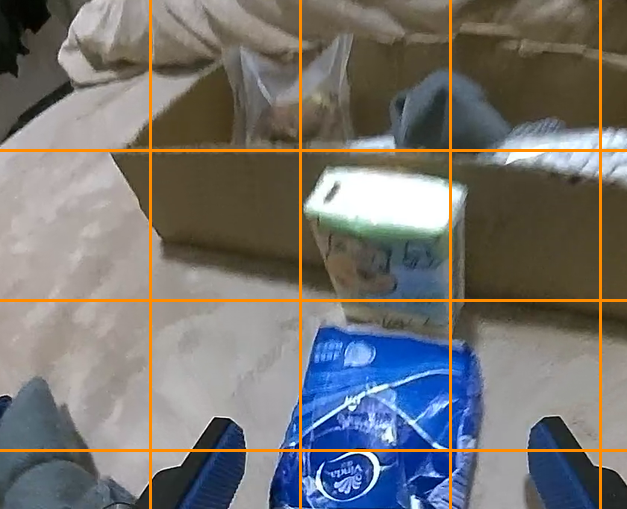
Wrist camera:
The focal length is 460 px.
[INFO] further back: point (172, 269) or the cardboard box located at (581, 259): Point (172, 269).
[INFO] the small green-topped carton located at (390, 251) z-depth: 14 centimetres.
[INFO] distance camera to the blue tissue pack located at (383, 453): 12 centimetres.
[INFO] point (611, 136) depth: 13 centimetres.
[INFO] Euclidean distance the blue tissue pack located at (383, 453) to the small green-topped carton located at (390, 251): 6 centimetres.
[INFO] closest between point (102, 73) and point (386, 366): Point (386, 366).
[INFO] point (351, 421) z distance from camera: 13 centimetres.
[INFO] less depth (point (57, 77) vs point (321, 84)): Point (321, 84).
